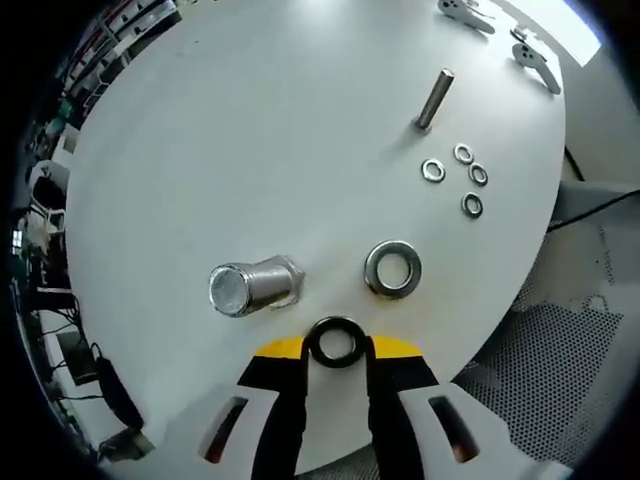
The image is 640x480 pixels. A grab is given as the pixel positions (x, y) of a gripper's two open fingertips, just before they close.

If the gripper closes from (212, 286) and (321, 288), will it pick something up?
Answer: Yes

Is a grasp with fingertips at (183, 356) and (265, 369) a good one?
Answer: No

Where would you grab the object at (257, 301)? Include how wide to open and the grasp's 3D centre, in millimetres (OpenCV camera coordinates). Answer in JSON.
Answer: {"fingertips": [[210, 256], [327, 308]], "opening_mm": 64, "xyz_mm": [-33, 17, 91]}

